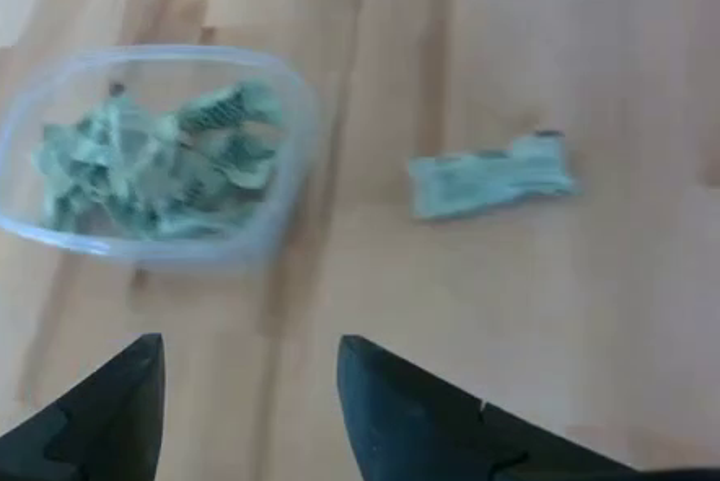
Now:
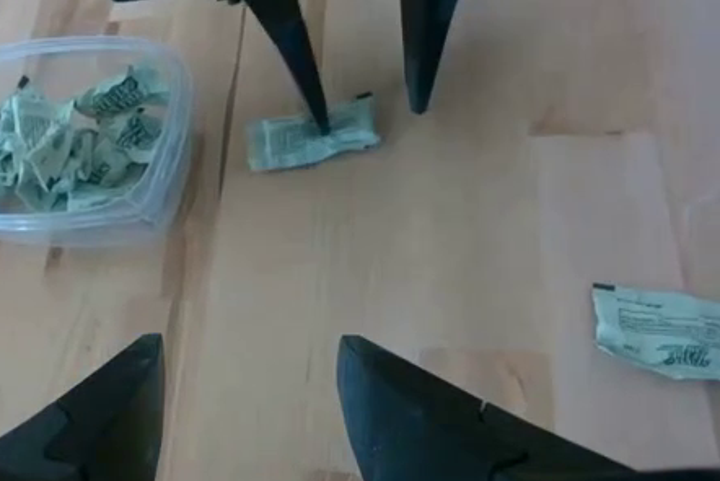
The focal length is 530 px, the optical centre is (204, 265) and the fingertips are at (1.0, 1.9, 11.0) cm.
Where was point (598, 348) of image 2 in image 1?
out of view
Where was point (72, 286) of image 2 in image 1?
[159, 314]
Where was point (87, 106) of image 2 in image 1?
[184, 120]
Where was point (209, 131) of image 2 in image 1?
[316, 156]
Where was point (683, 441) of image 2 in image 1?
out of view
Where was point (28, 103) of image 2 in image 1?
[126, 116]
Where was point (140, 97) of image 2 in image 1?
[245, 114]
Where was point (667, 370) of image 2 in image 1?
out of view
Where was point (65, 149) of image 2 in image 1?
[166, 167]
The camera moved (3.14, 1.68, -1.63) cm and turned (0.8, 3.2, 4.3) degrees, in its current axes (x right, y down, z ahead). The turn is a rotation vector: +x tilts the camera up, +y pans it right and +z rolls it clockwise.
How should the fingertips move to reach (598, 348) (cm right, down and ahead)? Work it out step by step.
Match in image 1: out of view, so can't triangulate
Depth by eye ≈ 18.0 cm
Right of the camera ≈ 13.6 cm
Down from the camera ≈ 2.8 cm
Offset = (right, down, depth) - fingertips = (13.6, 2.8, 18.0) - (1.0, 1.9, 11.0) = (12.6, 0.9, 7.0) cm
Between the fingers? no
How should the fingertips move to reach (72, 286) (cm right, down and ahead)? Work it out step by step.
Match in image 1: (159, 314)
Lens distortion: small
With the camera's turn undone = (159, 314) rotated by (-0.8, -3.2, -4.3) degrees = (133, 326)
Parallax in x = 133 - 72 = 61 px
Pixels from centre = 133 - 204 = -71 px
Depth = (focal length · move right - pixels from centre · move ahead) / parallax = (530 · 3.14 - (-71) · (-1.63)) / 61 = (1664.2 - 115.73) / 61 = 1548.47 / 61 = 25.4 cm
Right of the camera = (x - centre x) · depth / focal length = (72 - 204) · 25.4 / 530 = -6.3 cm
Down from the camera = (y - centre y) · depth / focal length = (286 - 265) · 25.4 / 530 = 1.0 cm
Offset = (right, down, depth) - fingertips = (-6.3, 1.0, 25.4) - (1.0, 1.9, 11.0) = (-7.3, -0.9, 14.4) cm
Between the fingers? no
